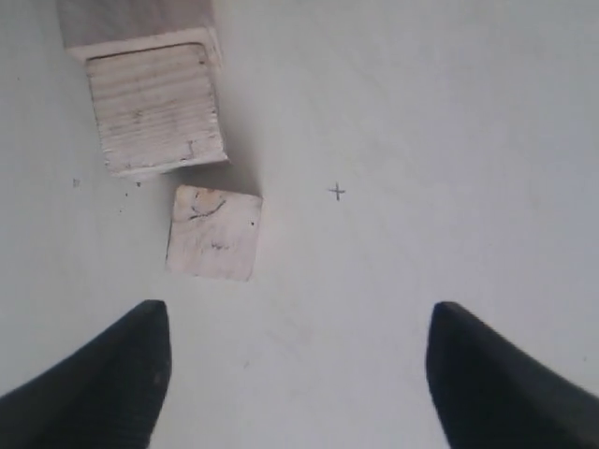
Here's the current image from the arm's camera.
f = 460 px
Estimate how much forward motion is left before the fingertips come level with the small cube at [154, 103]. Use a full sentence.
The approach depth from the fingertips to the small cube at [154, 103] is about 9.7 cm.
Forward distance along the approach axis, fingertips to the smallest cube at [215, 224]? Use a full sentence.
Moving straight along its axis, the tool tip reaches the level of the smallest cube at [215, 224] after 8.7 cm.
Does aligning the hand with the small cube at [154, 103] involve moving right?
No.
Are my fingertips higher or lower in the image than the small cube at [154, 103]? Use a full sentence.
In the image, the fingertips appear lower than the small cube at [154, 103].
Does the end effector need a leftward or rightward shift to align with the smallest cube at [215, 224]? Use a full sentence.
The smallest cube at [215, 224] is positioned to the gripper's left.
